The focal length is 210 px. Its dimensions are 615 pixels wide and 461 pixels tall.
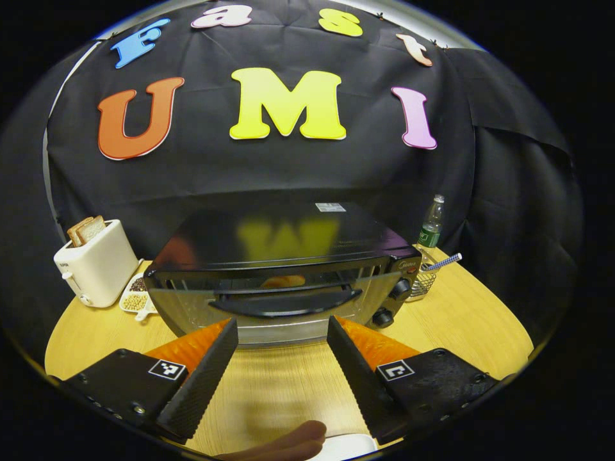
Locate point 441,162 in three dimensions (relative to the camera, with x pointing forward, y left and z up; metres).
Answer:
(0.607, -0.511, 0.286)

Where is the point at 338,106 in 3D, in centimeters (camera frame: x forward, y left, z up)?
(48.1, -10.0, 40.2)

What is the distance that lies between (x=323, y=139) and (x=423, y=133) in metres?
0.37

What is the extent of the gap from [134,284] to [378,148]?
2.496 ft

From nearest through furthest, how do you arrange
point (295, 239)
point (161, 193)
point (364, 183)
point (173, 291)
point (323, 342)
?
point (173, 291) → point (295, 239) → point (323, 342) → point (161, 193) → point (364, 183)

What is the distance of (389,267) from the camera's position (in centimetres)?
20.8

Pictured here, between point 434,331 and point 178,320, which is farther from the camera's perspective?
point 434,331

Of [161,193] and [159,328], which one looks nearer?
[159,328]

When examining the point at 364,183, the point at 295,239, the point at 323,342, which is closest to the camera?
the point at 295,239

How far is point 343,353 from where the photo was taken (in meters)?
0.10

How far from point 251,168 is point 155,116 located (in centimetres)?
34.2

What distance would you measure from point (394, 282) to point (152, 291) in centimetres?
26.0

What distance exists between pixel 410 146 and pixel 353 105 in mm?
234

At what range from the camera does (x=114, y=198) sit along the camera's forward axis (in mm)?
384

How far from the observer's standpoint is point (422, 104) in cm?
50.0

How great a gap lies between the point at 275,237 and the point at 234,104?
45.6 cm

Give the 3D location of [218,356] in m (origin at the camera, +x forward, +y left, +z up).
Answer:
(0.090, 0.050, -0.084)

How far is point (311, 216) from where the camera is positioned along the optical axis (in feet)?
0.99

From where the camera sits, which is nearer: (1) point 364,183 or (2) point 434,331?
(2) point 434,331

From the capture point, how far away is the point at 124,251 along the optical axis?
1.104 ft

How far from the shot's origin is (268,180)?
20.46 inches

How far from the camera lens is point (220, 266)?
17.1 cm

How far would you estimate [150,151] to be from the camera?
0.39 meters
